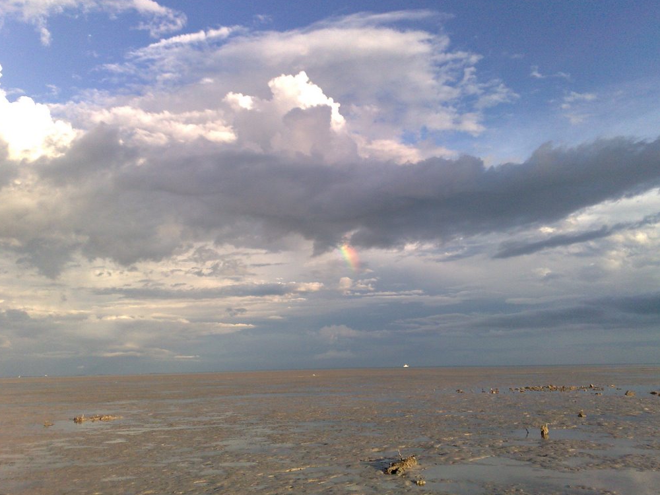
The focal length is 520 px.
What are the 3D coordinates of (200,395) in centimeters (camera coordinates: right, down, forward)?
(-1532, 1758, 6215)

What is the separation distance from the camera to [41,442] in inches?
1102

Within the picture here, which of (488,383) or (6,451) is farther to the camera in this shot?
(488,383)

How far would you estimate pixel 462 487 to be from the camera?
16.6m

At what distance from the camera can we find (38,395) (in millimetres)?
73124

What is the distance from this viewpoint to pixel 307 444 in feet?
82.7

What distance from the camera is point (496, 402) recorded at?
138 feet

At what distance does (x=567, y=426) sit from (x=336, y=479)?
16.7 meters

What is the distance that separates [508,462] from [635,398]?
30.0 metres

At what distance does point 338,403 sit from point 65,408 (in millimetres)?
25682

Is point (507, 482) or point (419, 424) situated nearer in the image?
point (507, 482)

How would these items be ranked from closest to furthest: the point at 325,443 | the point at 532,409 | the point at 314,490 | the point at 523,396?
the point at 314,490, the point at 325,443, the point at 532,409, the point at 523,396

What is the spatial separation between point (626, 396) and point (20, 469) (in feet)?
148

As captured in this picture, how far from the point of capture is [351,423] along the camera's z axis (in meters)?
32.3

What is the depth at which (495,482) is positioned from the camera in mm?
17006

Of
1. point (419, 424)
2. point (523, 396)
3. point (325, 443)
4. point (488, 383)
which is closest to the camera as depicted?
point (325, 443)

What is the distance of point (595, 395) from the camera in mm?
47507

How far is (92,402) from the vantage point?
54235 millimetres

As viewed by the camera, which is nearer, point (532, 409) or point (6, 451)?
point (6, 451)

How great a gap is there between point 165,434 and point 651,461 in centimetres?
2350

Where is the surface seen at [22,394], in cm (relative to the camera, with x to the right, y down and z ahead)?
(-4494, 2151, 7638)

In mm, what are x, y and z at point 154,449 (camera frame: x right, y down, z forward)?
(-8263, 9527, 24590)

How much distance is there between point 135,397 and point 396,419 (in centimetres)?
3887
